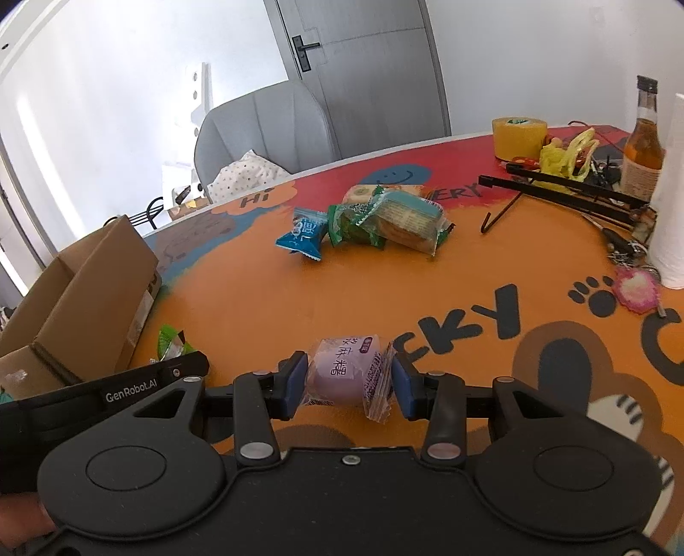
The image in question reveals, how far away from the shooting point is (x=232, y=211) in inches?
18.45

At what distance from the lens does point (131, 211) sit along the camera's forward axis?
76.63 inches

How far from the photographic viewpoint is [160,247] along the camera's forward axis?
45.0cm

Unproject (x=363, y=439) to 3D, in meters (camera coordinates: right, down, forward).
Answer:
(0.006, 0.084, 0.158)

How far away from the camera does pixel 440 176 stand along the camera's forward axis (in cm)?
37.5

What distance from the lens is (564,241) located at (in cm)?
23.0

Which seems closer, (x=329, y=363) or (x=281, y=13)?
(x=329, y=363)

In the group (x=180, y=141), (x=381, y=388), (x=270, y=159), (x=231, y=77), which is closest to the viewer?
(x=381, y=388)

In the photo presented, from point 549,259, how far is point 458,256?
3.05 inches

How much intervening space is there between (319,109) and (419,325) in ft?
2.855

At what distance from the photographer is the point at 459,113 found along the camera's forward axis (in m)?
1.523

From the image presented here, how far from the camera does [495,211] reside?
0.288 meters

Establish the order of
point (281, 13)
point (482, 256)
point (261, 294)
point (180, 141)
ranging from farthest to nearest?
point (180, 141) → point (281, 13) → point (261, 294) → point (482, 256)

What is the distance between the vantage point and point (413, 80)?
1.588m

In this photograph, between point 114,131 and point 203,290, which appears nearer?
point 203,290

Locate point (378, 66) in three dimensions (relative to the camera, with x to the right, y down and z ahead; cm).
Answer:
(15.3, -124.3, 153.8)

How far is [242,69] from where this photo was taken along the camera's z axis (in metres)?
1.478

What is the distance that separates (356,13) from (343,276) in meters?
1.834

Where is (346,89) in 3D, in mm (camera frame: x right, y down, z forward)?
(-32, -1121, 1619)

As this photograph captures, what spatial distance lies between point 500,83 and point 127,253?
1309mm

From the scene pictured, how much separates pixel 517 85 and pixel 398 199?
1018mm

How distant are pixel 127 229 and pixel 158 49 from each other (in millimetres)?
1937

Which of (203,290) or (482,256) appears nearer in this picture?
(482,256)
